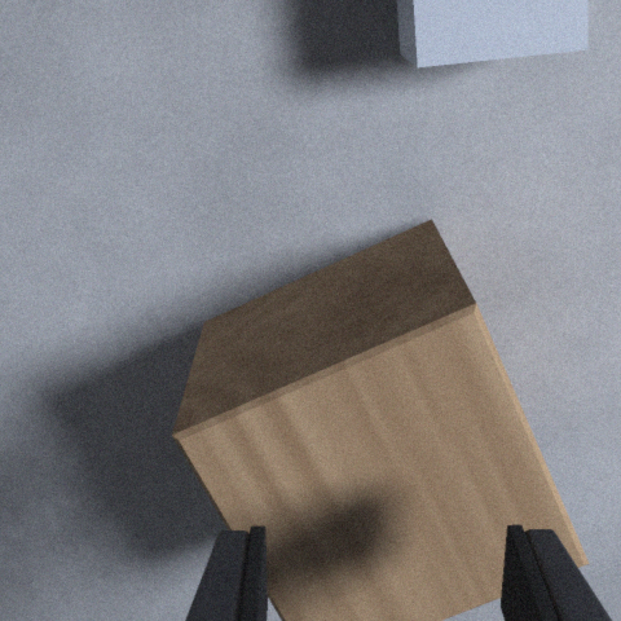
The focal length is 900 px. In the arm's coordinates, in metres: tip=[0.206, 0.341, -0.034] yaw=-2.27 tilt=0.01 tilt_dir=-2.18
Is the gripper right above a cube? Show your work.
Cube: at (369, 439)
Going straight down, the gripper lands at: (373, 482)
Gap right in the image ~ -0.001 m
Gap up in the image ~ 0.008 m
Image right, in the arm's axes = (cos(yaw), sin(yaw)) = (cos(-2.27), sin(-2.27)) = (-0.644, -0.765)
Image up, in the arm's axes = (-sin(yaw), cos(yaw)) = (0.765, -0.644)
Move = gap right * image right + gap up * image up = -0.001 * (-0.644, -0.765) + 0.008 * (0.765, -0.644) = (0.007, -0.004) m
New position = tip + move = (0.206, 0.341) + (0.007, -0.004) = (0.213, 0.337) m
Length of the move = sqrt(0.007**2 + (-0.004)**2) = 0.008 m
Lined up (within 0.02 m)? 0.008 < 0.02, so yes
